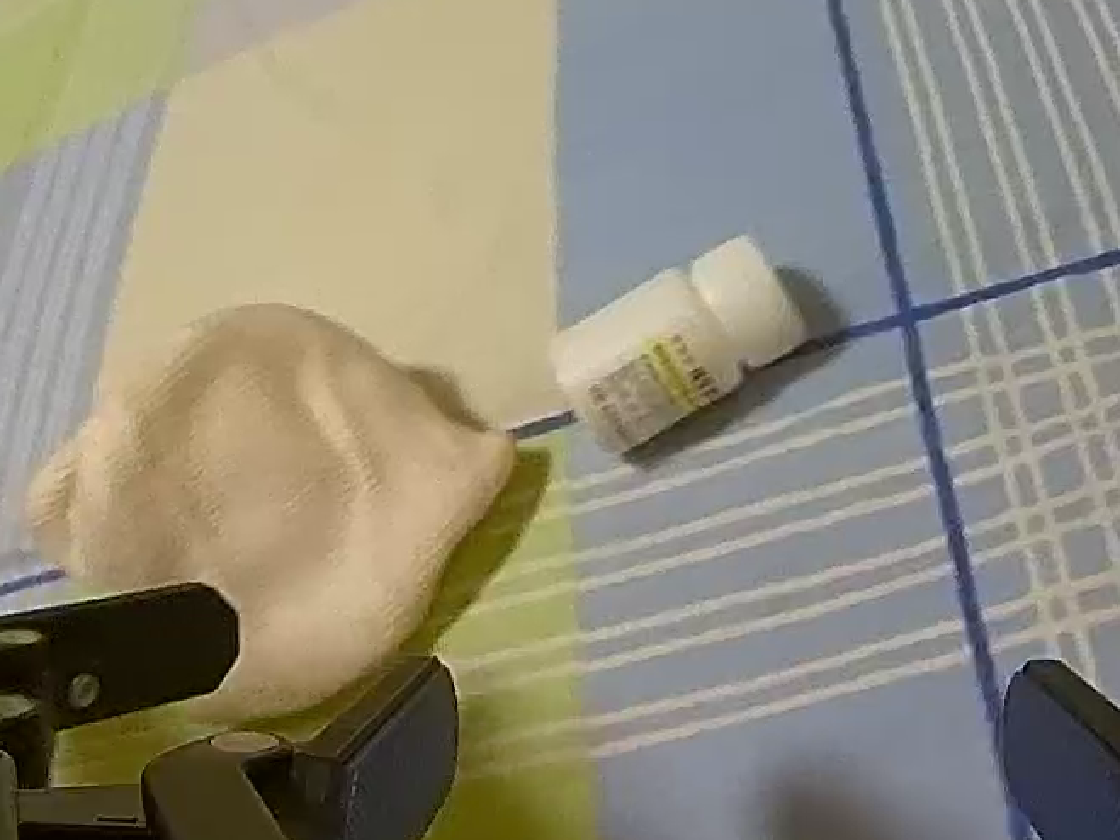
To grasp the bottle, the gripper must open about 27 millimeters.
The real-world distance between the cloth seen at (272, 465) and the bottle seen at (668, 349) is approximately 83 millimeters.
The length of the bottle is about 47 millimeters.
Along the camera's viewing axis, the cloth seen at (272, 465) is 243 millimeters out.
